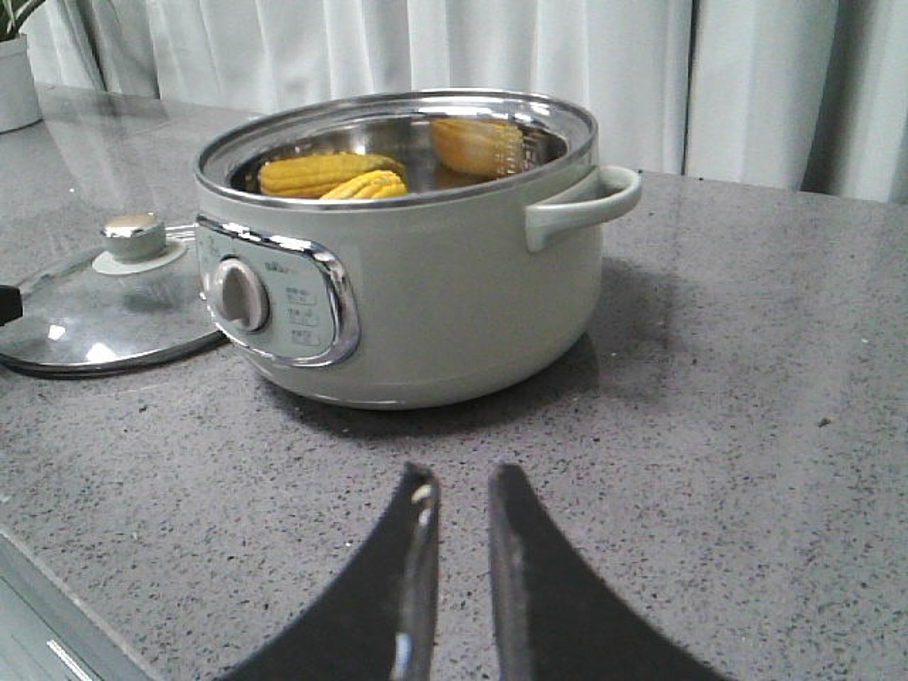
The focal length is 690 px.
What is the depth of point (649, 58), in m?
0.65
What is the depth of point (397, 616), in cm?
7.3
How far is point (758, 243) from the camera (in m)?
0.56
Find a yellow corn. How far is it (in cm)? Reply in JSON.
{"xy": [379, 183], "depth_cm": 47.7}
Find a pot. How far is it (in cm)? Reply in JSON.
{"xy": [430, 297], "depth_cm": 34.4}
